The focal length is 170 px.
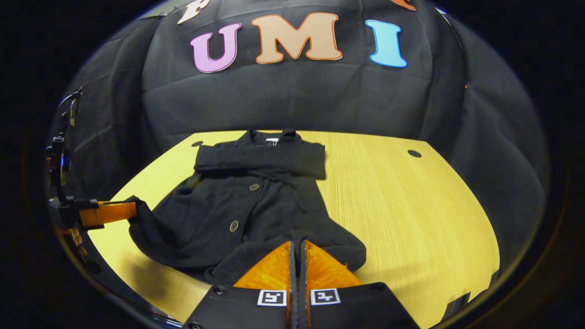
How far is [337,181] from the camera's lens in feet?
1.214

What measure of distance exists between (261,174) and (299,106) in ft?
1.483

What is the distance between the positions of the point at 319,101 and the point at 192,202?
1.998 feet

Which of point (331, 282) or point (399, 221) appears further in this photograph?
point (399, 221)

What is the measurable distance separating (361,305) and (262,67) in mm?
789

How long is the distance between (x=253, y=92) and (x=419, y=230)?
0.767m

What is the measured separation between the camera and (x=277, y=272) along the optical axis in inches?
3.57

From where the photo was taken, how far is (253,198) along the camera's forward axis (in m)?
0.306

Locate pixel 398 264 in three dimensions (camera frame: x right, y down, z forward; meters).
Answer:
(0.159, 0.160, 0.178)

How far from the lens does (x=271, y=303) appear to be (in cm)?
5.4

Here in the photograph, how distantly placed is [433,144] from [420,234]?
0.694 m

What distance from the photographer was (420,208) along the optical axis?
0.898ft

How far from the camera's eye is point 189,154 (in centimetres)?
52.7

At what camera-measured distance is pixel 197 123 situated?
0.755m

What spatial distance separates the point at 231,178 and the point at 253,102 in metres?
0.479

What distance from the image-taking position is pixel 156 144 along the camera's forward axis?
0.815m

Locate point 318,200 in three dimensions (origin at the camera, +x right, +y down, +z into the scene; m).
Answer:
(0.048, 0.074, 0.307)

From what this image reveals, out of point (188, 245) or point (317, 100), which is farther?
point (317, 100)

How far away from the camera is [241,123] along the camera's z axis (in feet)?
2.491

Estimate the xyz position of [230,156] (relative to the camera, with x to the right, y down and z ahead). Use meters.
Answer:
(-0.149, -0.024, 0.401)

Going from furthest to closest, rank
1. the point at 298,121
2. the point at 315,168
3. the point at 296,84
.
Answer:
1. the point at 298,121
2. the point at 296,84
3. the point at 315,168

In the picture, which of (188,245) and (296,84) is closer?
(188,245)

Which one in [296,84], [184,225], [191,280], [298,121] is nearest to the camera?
[191,280]
